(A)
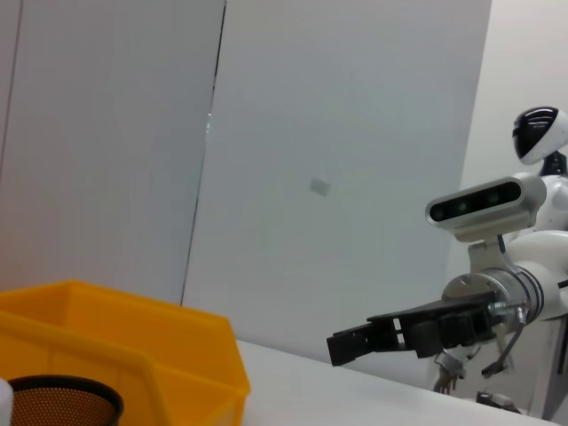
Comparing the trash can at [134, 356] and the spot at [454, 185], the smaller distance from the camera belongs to the trash can at [134, 356].
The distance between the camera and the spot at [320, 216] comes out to 33 in.
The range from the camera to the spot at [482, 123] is 108 in.
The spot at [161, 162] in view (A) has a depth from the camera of 30 in.
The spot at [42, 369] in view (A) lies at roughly 17 in from the camera.
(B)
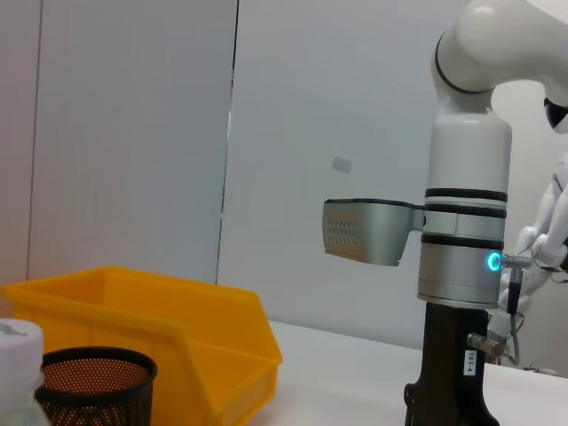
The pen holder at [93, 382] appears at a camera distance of 15 in.
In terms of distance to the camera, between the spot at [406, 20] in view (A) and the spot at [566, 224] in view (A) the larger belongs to the spot at [566, 224] in view (A).
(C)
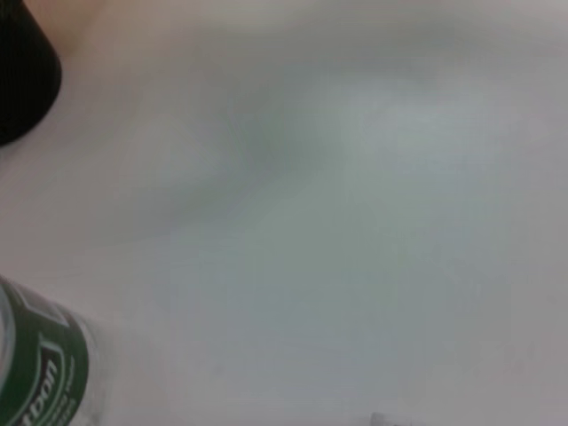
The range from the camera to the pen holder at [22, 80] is 10 in.
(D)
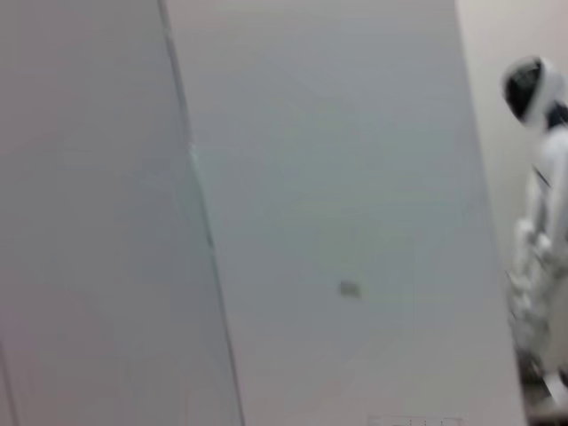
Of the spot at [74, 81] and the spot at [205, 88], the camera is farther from the spot at [205, 88].
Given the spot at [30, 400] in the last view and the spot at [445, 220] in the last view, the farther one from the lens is the spot at [445, 220] in the last view.
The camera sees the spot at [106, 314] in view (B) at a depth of 17 in.
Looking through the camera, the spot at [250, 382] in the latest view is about 33 in away.
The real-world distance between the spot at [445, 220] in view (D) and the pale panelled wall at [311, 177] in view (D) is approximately 8 in.
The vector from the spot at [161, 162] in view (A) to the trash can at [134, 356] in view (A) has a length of 16 in.
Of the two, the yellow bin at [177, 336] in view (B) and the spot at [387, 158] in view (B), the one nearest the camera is the yellow bin at [177, 336] in view (B).
